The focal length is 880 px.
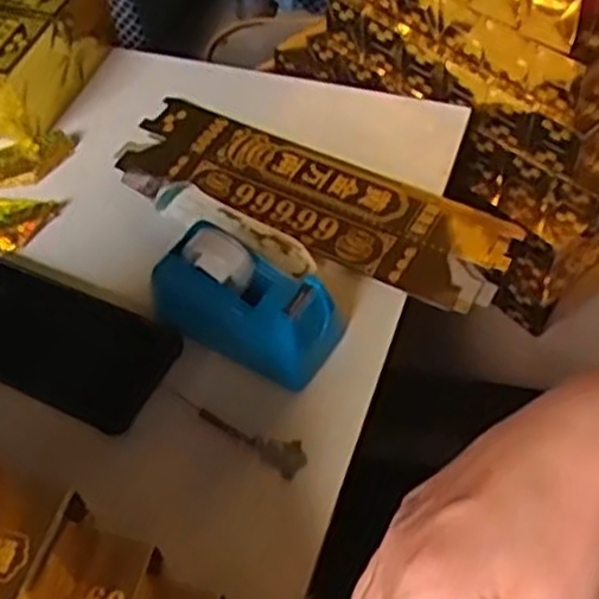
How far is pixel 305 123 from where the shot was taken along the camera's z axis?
690mm

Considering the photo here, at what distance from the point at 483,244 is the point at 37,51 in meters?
0.36

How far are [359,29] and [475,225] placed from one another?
0.23 metres

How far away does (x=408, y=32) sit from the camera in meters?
0.70

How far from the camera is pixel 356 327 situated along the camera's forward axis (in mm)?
549

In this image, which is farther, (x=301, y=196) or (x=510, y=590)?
(x=301, y=196)

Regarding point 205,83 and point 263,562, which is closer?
point 263,562

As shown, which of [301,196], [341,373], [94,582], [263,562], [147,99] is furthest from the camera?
[147,99]

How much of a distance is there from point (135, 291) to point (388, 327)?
0.17m

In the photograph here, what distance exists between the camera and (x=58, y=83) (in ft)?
2.26

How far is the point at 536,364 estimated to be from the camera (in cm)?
82.4

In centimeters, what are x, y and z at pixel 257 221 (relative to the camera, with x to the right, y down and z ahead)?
(-2.8, -5.3, 59.8)

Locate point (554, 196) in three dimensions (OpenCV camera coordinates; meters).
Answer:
(0.194, -0.078, 0.665)

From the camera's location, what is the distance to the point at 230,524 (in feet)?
1.61

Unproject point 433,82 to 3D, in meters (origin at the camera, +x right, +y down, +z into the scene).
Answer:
(0.106, -0.172, 0.697)

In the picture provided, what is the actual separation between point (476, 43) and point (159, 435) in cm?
37.0

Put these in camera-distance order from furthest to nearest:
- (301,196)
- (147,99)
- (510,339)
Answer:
(510,339), (147,99), (301,196)

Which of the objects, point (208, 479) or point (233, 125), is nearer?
point (208, 479)

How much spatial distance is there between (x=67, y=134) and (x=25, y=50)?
6.8cm

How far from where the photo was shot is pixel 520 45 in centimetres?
62.0

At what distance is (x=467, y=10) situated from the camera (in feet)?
2.11

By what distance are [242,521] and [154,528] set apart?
51 mm

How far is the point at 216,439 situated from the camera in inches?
20.14
